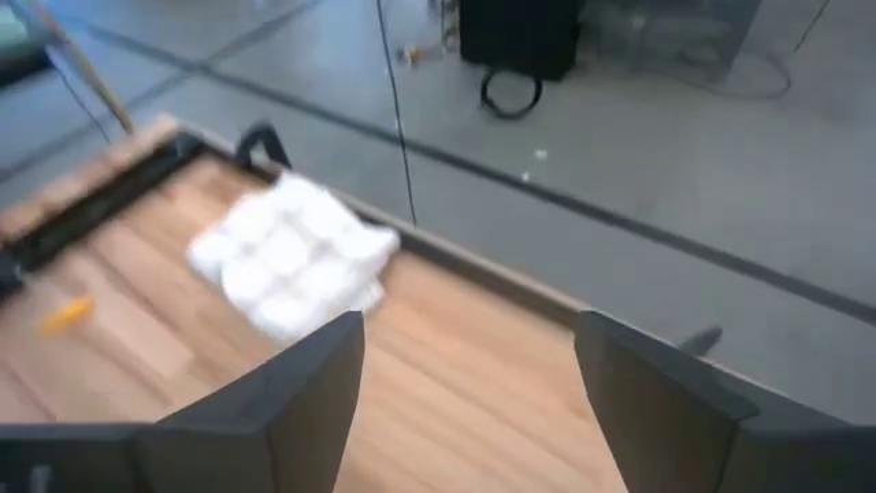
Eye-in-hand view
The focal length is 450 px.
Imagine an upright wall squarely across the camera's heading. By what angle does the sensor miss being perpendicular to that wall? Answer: 40 deg
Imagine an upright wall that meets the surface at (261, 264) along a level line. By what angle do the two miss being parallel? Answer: 79 deg
